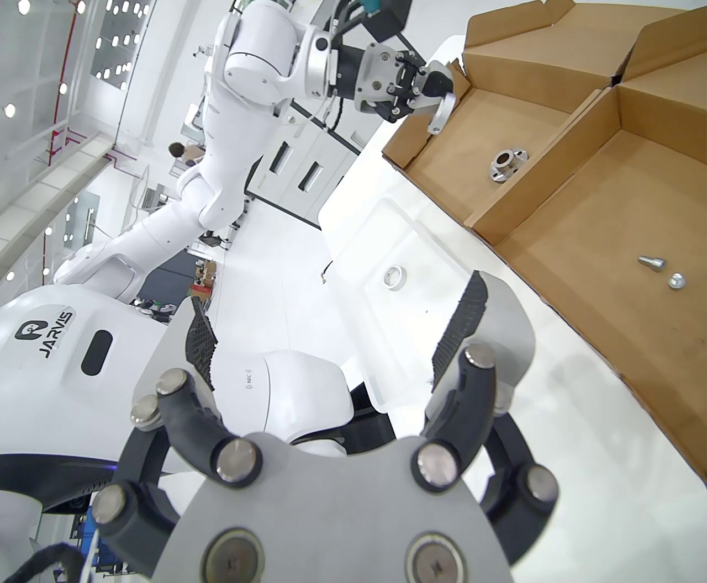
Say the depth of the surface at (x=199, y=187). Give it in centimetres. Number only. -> 46.8
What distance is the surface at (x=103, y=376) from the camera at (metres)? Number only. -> 0.335
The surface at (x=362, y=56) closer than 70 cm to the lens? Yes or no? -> yes
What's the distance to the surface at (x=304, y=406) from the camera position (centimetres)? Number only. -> 48.9
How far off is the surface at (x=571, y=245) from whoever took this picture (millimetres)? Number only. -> 295
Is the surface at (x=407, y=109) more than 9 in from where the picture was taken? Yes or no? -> yes
